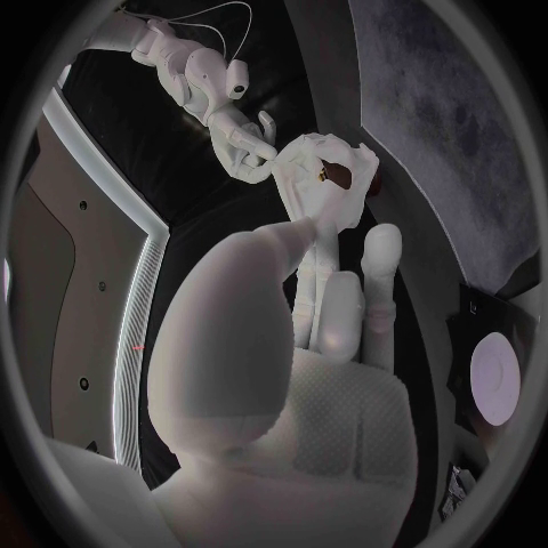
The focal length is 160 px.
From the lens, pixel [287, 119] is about 829 mm away.
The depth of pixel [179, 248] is 1176 mm.
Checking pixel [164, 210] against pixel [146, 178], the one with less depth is pixel [146, 178].
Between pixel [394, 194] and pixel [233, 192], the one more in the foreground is pixel [394, 194].
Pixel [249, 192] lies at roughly 1010 mm from the camera.
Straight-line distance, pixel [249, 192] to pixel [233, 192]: 166 mm.
